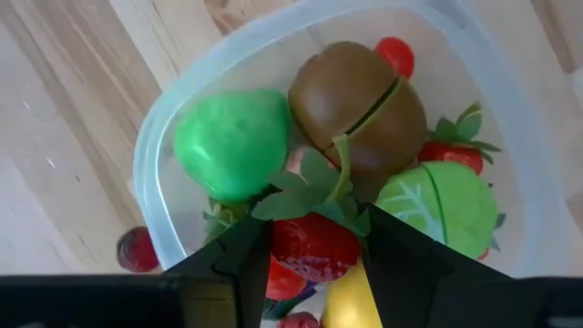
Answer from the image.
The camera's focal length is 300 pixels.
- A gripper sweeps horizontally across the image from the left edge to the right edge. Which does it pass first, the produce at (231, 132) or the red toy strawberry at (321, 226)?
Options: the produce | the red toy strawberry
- the produce
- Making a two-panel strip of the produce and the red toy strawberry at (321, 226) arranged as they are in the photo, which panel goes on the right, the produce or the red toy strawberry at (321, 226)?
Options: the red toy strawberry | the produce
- the red toy strawberry
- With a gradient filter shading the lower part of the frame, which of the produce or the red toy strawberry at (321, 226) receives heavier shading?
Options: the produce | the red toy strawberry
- the red toy strawberry
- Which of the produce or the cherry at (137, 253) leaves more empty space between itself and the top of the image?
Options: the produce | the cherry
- the cherry
